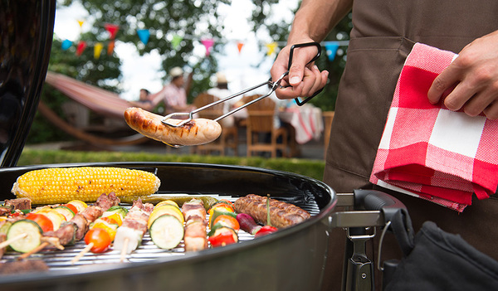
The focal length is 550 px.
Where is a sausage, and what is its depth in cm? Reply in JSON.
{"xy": [170, 132], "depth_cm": 69.5}
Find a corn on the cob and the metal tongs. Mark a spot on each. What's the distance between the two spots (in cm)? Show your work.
Corn on the cob: pixel (83, 183), depth: about 79.7 cm
Metal tongs: pixel (242, 92), depth: about 73.5 cm
Gap in the image plane: about 26.4 cm
Depth gap = 79.7 - 73.5 = 6.2 cm
Straight-line distance = sqrt(gap in the image plane^2 + depth gap^2) = sqrt(26.4^2 + 6.2^2) = 27.1 cm
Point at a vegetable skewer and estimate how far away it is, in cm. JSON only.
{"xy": [133, 228], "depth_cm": 63.8}
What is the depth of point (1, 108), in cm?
80.2
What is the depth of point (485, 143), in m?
0.671
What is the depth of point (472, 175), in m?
0.659
